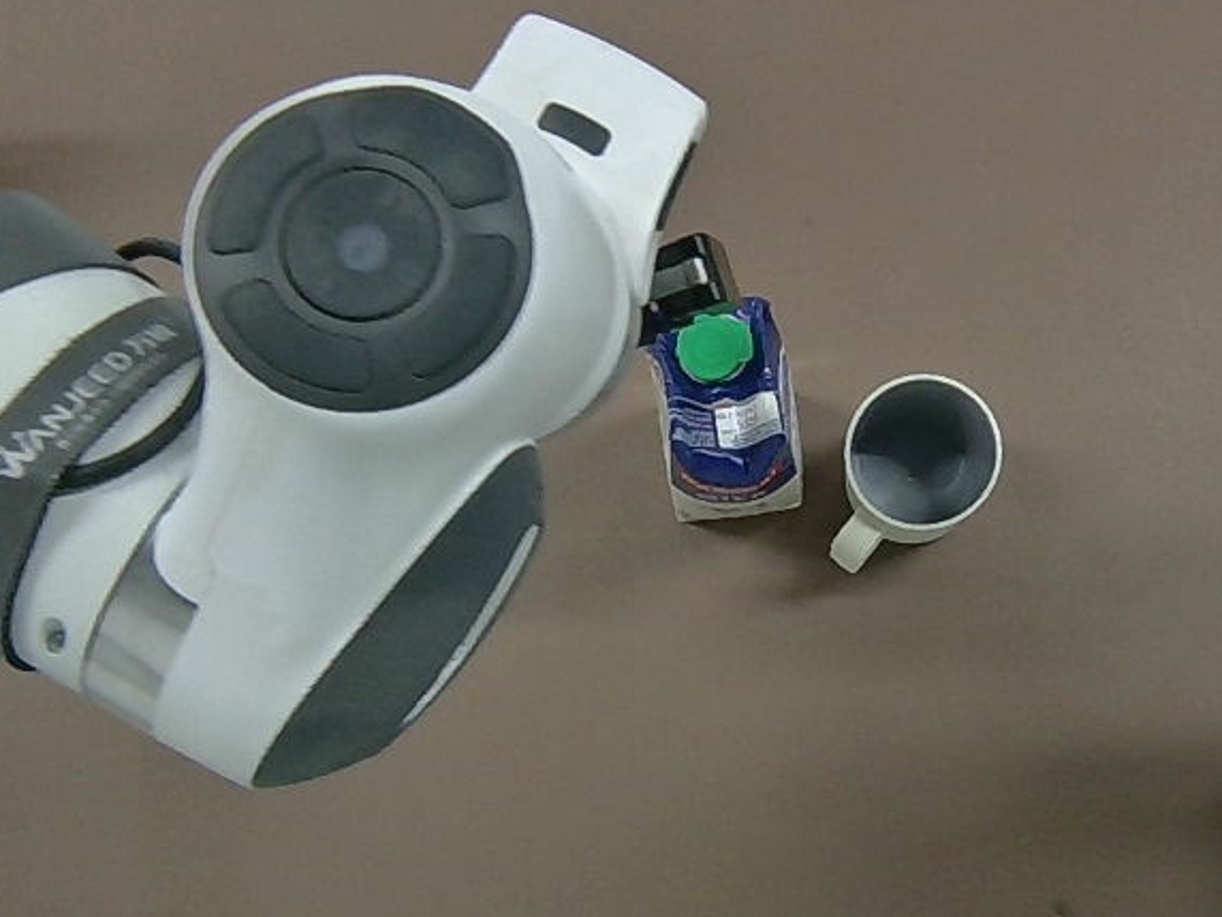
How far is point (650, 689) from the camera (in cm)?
85.0
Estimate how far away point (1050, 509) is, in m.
0.857
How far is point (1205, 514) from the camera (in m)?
0.853
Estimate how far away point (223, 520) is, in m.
0.319
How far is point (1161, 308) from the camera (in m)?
0.873
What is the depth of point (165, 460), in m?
0.332
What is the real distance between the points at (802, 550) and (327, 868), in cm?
32.8
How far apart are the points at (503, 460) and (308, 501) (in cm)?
5.3
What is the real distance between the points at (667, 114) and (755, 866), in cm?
50.7
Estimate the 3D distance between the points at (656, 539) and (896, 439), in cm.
15.2
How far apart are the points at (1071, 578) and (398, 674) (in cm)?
56.4
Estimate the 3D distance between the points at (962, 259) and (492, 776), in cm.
41.2
